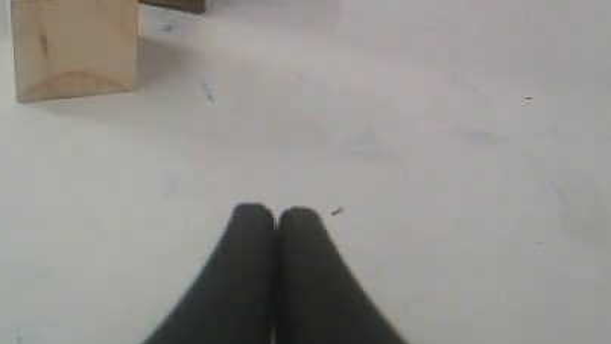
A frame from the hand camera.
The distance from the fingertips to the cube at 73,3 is 26.7cm.
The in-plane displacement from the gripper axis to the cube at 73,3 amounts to 9.4cm left and 2.7cm down.
